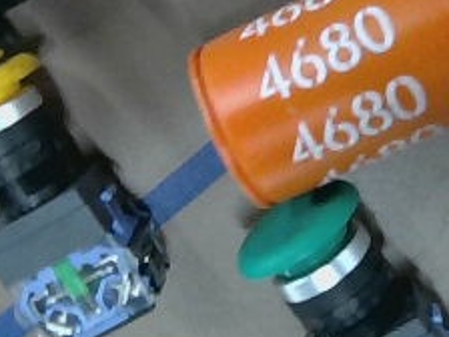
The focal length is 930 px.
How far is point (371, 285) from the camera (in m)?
0.245
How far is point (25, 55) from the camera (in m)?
0.248
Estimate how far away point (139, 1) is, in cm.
26.1
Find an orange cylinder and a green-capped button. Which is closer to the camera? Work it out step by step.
Orange cylinder: pixel (421, 41), depth ≈ 21.4 cm
Green-capped button: pixel (301, 231), depth ≈ 23.9 cm
Depths: 21.4 < 23.9
Answer: orange cylinder
